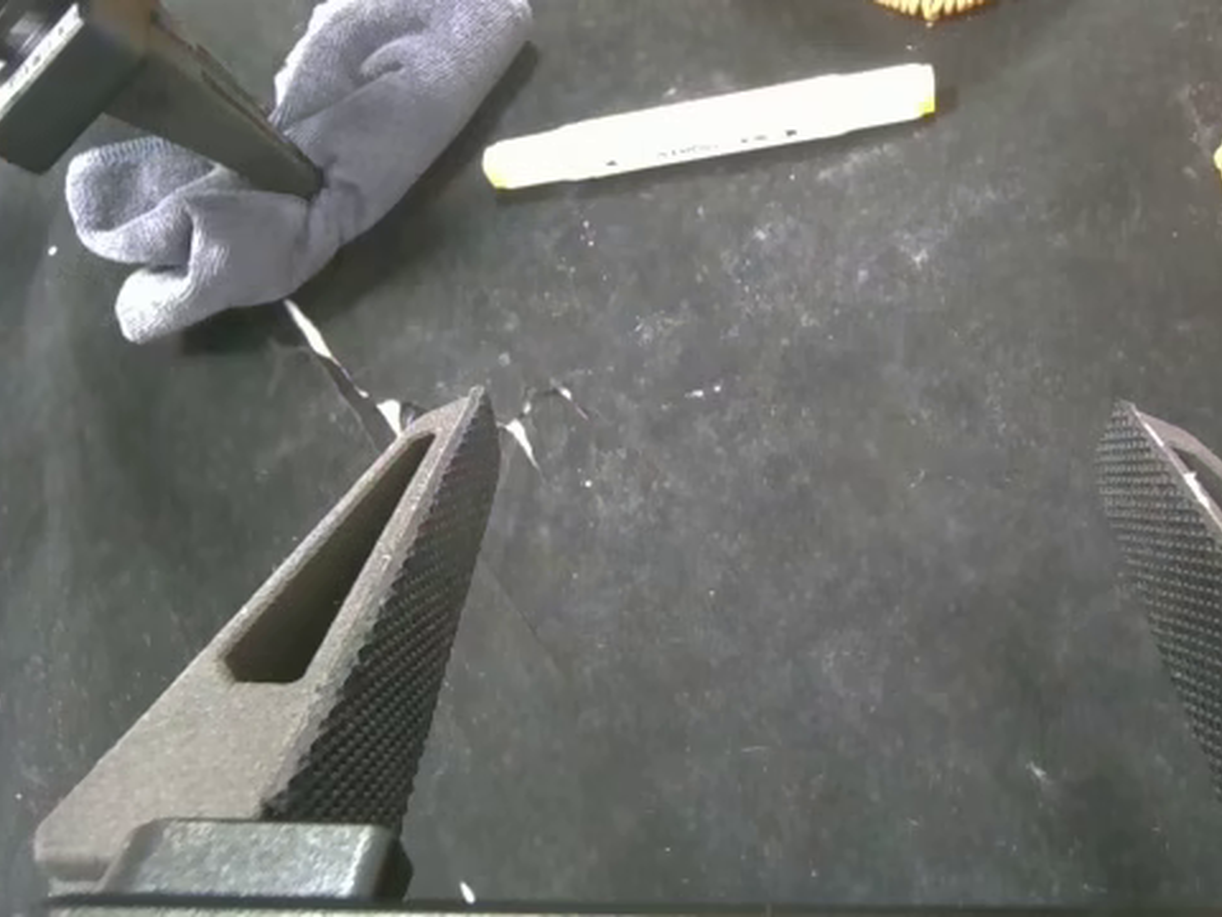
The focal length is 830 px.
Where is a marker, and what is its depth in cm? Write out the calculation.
Pixel: (701, 128)
Opposite edges: (483, 167), (935, 88)
Size in the image = sqrt((935 - 483)**2 + (167 - 88)**2) = 459 px
True size ~ 15.4 cm
Distance from the camera = focal length * true size / size in the image = 830 * 15.4 / 459 = 27.8 cm
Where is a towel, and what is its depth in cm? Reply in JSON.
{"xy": [380, 123], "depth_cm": 29.4}
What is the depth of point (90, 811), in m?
0.07
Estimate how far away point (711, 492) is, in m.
0.23
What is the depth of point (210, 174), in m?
0.28
